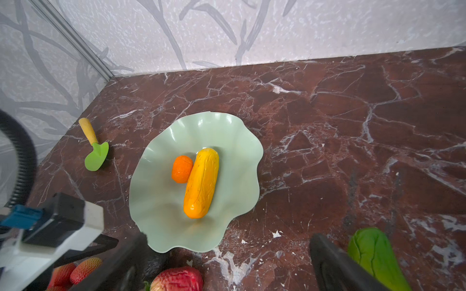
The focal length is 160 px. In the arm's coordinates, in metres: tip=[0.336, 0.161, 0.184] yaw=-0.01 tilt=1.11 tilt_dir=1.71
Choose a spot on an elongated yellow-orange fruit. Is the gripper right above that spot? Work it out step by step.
Elongated yellow-orange fruit: pixel (202, 182)
Going straight down, the gripper lands at: (260, 258)
Gap right in the image ≈ -0.078 m
Gap up in the image ≈ 0.097 m
Image right, in the arm's axes = (cos(yaw), sin(yaw)) = (cos(-0.01), sin(-0.01)) = (1.000, -0.010)
Image up, in the arm's axes = (-sin(yaw), cos(yaw)) = (0.010, 1.000)
Move = gap right * image right + gap up * image up = -0.078 * (1.000, -0.010) + 0.097 * (0.010, 1.000) = (-0.077, 0.098) m
New position = tip + move = (0.336, 0.161) + (-0.077, 0.098) = (0.259, 0.259) m
Distance to move = sqrt((-0.077)^2 + 0.098^2) = 0.125 m
Lined up (within 0.02 m)? 0.125 >= 0.02, so no
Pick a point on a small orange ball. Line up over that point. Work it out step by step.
Small orange ball: pixel (181, 168)
Going straight down, the gripper lands at: (260, 258)
Gap right in the image ≈ -0.120 m
Gap up in the image ≈ 0.130 m
Image right, in the arm's axes = (cos(yaw), sin(yaw)) = (cos(-0.01), sin(-0.01)) = (1.000, -0.010)
Image up, in the arm's axes = (-sin(yaw), cos(yaw)) = (0.010, 1.000)
Move = gap right * image right + gap up * image up = -0.120 * (1.000, -0.010) + 0.130 * (0.010, 1.000) = (-0.119, 0.131) m
New position = tip + move = (0.336, 0.161) + (-0.119, 0.131) = (0.217, 0.292) m
Distance to move = sqrt((-0.119)^2 + 0.131^2) = 0.177 m
Lined up before moving (within 0.02 m)? 0.177 >= 0.02, so no
